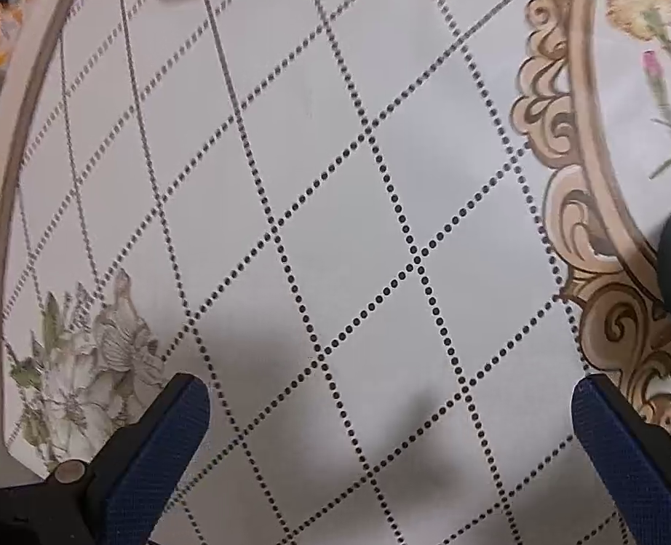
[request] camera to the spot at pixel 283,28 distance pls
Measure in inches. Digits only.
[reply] 7.9
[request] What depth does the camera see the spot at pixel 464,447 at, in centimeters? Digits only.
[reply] 19.0
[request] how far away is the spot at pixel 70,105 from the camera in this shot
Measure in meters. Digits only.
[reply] 0.231
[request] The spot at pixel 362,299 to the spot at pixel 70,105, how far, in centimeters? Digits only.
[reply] 21.7
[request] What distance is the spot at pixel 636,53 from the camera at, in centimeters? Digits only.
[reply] 16.5
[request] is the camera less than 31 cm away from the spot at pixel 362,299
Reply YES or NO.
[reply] YES.
